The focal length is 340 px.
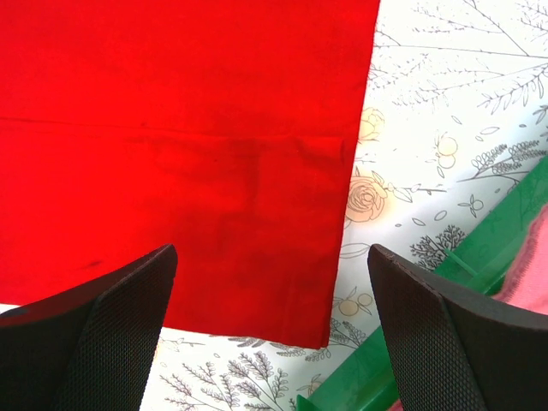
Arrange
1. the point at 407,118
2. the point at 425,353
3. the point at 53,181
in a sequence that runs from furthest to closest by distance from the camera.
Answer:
the point at 53,181, the point at 407,118, the point at 425,353

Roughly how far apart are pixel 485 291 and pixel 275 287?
0.108 m

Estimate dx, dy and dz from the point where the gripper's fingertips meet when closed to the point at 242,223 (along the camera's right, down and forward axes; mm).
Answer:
(-17, -11, 45)

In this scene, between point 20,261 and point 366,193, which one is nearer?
point 366,193

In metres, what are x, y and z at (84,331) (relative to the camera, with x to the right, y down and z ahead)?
(-0.045, 0.029, 0.078)

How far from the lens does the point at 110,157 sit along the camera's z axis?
19.2cm

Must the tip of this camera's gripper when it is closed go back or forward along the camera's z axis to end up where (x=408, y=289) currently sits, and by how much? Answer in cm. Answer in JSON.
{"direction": "back", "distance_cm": 4.4}

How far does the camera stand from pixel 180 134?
0.609ft

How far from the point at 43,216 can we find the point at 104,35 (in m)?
0.112

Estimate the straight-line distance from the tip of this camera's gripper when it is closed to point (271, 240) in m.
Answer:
0.046

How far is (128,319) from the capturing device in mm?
101

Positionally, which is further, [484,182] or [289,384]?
[289,384]

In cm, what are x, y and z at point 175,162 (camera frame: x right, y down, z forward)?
(-5.5, -2.7, 18.9)

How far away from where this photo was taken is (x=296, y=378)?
0.707 ft

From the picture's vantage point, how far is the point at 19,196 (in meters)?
0.202

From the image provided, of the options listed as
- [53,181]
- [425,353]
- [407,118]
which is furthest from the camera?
[53,181]

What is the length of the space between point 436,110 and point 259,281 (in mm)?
135

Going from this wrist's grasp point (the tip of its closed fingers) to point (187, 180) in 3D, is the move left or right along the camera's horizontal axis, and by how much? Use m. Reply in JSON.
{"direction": "left", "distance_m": 0.048}

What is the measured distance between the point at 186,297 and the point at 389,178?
0.454 ft

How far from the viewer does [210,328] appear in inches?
8.23

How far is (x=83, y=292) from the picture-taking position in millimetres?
91

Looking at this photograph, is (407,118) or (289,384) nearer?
(407,118)

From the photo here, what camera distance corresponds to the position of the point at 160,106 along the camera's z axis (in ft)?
0.601

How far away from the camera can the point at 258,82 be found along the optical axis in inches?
6.94

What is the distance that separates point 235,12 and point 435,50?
103mm

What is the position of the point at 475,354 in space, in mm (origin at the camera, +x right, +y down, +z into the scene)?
(42, 30, 70)

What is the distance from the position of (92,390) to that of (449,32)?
0.204m
